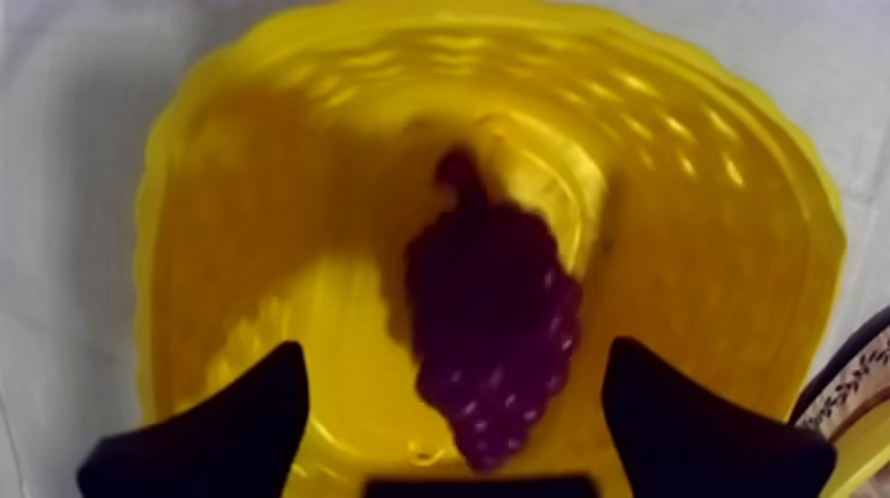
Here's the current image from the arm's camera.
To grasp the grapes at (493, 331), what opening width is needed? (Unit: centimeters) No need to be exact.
About 6 centimeters across.

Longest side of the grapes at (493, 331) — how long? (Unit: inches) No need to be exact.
My estimate is 5 inches.

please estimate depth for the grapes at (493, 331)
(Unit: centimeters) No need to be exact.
Around 18 centimeters.

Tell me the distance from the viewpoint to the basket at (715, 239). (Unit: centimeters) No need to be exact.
Close to 17 centimeters.

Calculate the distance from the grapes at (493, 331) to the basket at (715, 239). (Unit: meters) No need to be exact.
Estimated: 0.09 meters.

